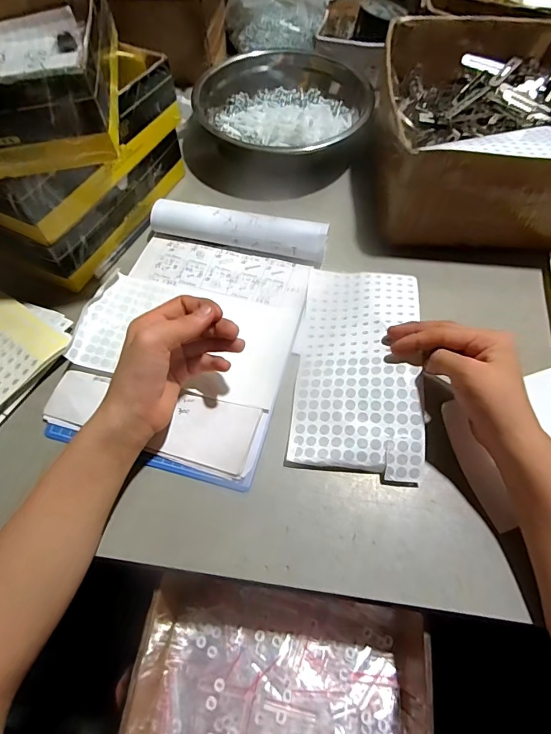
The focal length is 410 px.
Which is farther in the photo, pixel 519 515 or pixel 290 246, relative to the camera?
pixel 290 246

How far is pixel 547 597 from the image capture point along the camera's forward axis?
0.320 metres

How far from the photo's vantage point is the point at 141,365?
1.085ft

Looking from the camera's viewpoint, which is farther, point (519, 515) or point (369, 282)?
point (369, 282)

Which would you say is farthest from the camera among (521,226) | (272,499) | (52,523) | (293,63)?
(293,63)

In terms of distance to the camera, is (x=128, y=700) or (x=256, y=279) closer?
(x=128, y=700)

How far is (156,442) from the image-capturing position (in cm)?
39.4

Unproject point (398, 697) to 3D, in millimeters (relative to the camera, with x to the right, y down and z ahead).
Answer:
(115, 310, 388)

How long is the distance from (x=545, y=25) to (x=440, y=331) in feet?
1.680

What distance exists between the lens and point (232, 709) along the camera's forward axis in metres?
0.377

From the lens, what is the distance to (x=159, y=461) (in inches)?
15.34

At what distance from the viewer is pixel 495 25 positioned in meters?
0.561

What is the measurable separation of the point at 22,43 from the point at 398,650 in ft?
2.436

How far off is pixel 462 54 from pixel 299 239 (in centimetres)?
39.6

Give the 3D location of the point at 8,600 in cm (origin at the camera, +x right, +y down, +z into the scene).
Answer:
(-19.2, 16.8, 29.8)

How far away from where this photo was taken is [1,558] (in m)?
0.304

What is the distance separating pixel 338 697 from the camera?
1.252 ft

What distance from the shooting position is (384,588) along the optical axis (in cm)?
34.0

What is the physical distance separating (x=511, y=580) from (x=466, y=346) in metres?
0.197

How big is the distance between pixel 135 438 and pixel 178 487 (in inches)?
3.08

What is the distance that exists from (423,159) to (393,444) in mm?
293

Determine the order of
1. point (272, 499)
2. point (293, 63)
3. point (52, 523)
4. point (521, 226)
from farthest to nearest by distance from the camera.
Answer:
point (293, 63)
point (521, 226)
point (272, 499)
point (52, 523)

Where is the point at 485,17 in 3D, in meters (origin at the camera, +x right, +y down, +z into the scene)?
(0.282, -0.471, 0.558)
